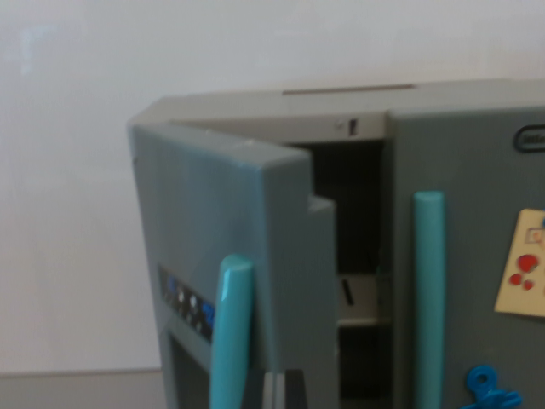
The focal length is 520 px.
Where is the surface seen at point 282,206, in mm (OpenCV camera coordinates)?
(3, -2, 246)

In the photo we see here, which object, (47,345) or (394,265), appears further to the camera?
(47,345)

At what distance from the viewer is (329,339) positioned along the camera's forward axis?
0.286 meters

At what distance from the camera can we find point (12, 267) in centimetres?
61.1

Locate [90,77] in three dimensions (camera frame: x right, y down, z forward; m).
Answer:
(-0.196, -0.140, 0.554)

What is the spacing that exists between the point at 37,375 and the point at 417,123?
569 mm

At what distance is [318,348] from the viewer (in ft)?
0.926

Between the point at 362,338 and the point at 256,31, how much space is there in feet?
1.072

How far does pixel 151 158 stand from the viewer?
35.1 cm

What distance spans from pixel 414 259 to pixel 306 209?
0.126 m

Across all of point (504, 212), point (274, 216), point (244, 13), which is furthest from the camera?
point (244, 13)

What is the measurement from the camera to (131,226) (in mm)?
600

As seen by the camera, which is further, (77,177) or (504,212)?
(77,177)

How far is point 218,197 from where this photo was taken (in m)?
0.276

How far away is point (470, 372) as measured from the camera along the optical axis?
0.373 metres

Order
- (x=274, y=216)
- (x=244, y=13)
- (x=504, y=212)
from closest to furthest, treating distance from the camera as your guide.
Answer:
(x=274, y=216)
(x=504, y=212)
(x=244, y=13)

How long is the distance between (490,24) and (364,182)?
269mm

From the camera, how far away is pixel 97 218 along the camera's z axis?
0.597 metres

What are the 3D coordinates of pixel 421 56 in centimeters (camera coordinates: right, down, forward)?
(15.3, -16.2, 55.4)

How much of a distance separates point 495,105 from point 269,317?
0.638 ft

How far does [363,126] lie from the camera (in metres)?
0.359

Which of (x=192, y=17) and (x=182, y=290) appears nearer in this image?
(x=182, y=290)

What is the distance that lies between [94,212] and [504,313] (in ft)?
1.436
